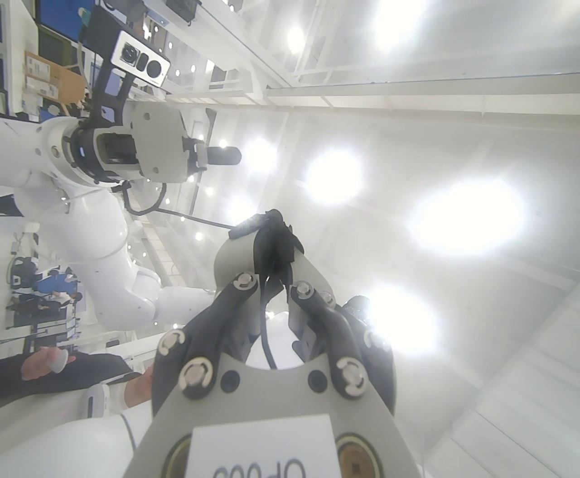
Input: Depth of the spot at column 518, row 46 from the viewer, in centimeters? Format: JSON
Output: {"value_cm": 262.8}
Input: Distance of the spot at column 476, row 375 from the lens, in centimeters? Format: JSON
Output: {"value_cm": 373.2}
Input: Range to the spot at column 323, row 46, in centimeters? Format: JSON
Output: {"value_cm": 440.0}
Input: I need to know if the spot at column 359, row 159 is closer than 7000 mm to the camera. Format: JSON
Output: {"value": true}
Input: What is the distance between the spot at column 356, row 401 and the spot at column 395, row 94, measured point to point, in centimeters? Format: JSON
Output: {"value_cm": 478.6}
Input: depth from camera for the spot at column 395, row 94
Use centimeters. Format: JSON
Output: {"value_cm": 355.8}
